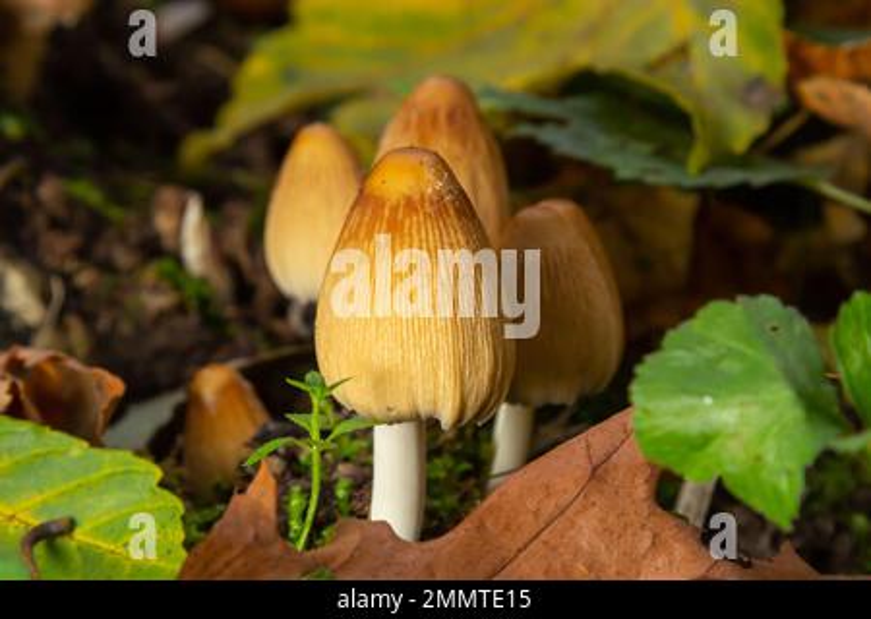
Depth of the green plant sprout from the viewer?
About 30.8 cm from the camera.

Depth of the green leaf near (633, 138) from the viewer?
About 40.9 cm from the camera.

Depth of the mushroom near (409, 324) from the viewer?
About 30.3 cm from the camera.

